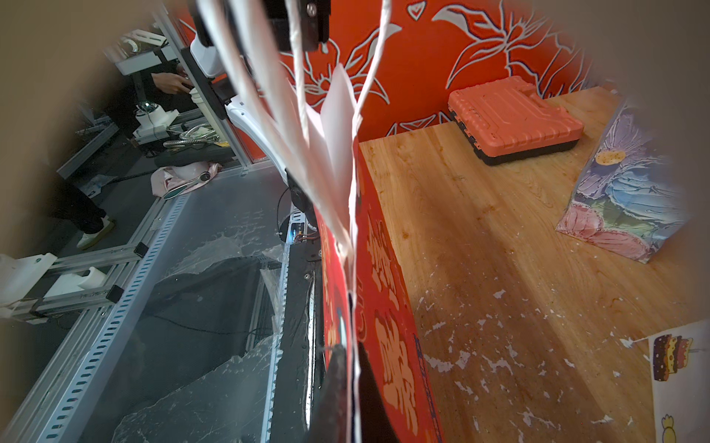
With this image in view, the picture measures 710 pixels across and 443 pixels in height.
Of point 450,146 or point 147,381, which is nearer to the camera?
point 147,381

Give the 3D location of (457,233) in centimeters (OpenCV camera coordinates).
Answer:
(20.6, 3.0, 46.4)

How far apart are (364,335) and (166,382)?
48.0 cm

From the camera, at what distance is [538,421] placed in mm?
282

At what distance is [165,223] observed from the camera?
678mm

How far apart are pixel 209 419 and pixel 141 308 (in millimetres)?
290

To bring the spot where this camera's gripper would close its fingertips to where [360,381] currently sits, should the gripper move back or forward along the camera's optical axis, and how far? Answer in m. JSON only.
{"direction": "back", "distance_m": 0.023}

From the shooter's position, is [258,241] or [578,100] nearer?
[258,241]

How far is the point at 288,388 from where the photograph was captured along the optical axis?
356 mm

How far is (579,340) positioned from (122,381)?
69.3cm

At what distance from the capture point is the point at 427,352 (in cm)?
34.9

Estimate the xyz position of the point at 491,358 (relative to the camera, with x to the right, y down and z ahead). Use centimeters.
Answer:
(19.0, 17.6, 32.8)

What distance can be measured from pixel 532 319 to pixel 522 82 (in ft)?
1.911

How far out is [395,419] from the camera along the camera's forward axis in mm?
97

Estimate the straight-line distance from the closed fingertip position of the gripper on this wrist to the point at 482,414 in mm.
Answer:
307

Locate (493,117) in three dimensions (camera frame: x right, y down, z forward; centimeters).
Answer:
(34.3, -21.6, 58.1)

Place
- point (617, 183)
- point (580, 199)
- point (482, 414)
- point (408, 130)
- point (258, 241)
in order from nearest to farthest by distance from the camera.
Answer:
point (482, 414) → point (617, 183) → point (580, 199) → point (258, 241) → point (408, 130)

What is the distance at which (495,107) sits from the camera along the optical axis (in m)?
0.604

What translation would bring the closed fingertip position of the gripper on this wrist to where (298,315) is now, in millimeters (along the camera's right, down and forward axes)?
(-84, 108, 329)

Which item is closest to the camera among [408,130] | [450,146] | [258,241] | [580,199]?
[580,199]

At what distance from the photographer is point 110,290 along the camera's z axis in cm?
52.6

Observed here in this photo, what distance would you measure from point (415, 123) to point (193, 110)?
100.8 cm

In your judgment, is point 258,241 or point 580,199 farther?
point 258,241

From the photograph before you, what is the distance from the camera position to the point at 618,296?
34.4 centimetres

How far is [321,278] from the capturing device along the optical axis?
1.511 ft

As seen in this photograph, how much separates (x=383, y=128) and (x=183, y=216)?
619 millimetres

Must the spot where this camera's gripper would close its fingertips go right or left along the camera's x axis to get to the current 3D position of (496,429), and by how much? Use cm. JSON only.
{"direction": "right", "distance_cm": 17.0}
